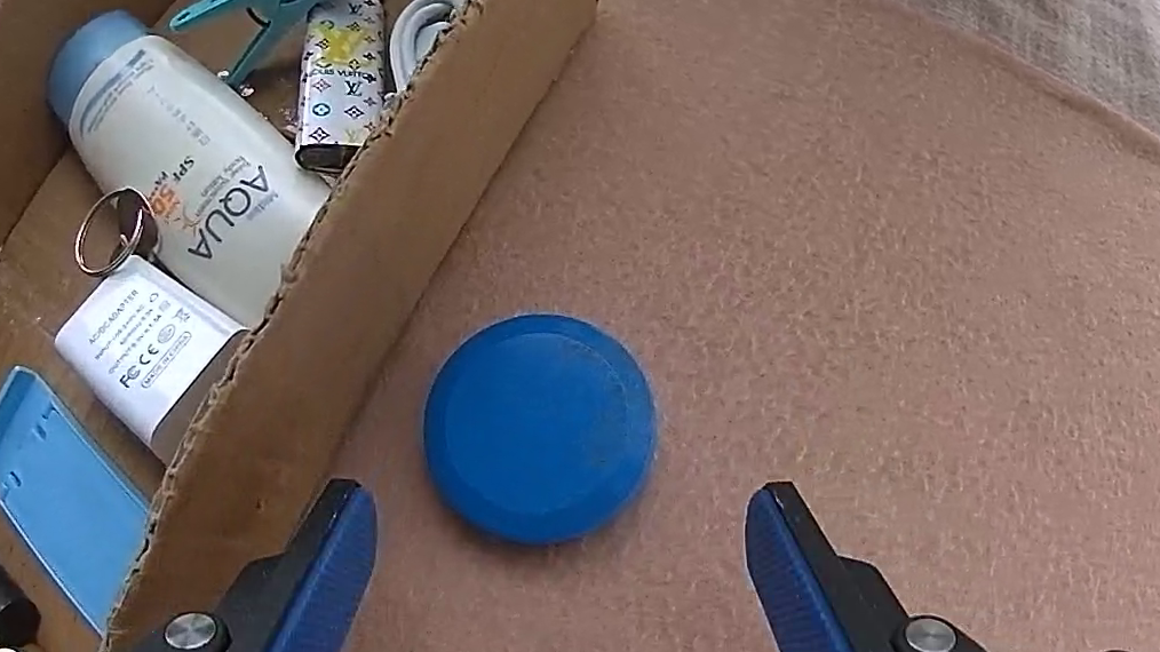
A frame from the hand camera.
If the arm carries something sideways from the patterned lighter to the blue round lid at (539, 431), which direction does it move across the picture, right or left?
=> right
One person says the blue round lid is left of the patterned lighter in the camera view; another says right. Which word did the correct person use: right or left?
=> right
